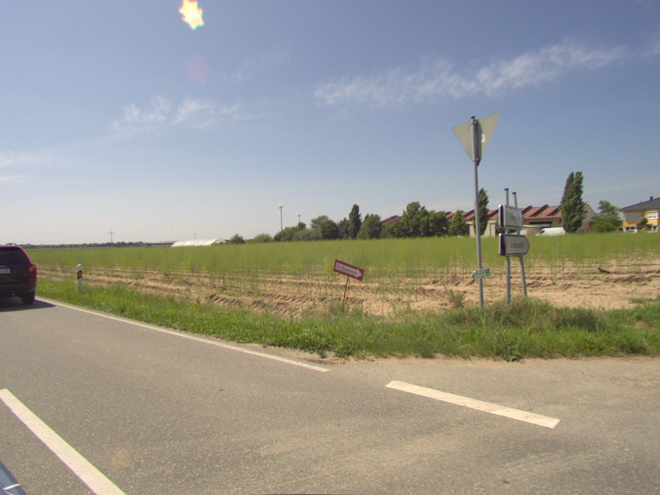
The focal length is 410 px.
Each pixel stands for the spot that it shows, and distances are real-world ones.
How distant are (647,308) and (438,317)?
3.72 meters

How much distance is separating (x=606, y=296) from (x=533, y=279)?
174 inches

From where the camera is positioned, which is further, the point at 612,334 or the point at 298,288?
the point at 298,288

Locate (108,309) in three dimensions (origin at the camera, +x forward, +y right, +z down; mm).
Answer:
(10161, -5656, 1536)

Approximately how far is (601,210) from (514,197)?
82431 millimetres

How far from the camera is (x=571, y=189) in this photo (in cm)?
7903

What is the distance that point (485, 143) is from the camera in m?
6.64

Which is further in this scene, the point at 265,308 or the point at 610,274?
the point at 610,274

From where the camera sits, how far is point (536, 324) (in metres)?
6.29

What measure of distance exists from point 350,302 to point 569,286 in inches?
236

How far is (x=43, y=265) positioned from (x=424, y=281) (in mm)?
11484

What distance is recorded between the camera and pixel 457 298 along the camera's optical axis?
38.3ft

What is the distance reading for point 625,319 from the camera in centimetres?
748

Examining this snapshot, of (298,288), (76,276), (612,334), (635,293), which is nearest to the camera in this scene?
(612,334)

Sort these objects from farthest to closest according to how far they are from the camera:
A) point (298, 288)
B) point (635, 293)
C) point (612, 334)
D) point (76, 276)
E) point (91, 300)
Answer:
point (298, 288)
point (76, 276)
point (91, 300)
point (635, 293)
point (612, 334)

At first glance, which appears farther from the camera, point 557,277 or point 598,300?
point 557,277

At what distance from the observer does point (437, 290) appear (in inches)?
484

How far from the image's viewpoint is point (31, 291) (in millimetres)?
9396

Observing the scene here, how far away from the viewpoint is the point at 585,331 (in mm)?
6393

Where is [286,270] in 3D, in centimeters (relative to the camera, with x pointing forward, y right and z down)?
(1979, -210, 109)

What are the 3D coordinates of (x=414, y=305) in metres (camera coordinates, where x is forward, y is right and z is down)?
(10.38, 2.08, 1.41)

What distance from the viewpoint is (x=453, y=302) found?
10.2 metres

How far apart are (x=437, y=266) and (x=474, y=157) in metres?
7.98
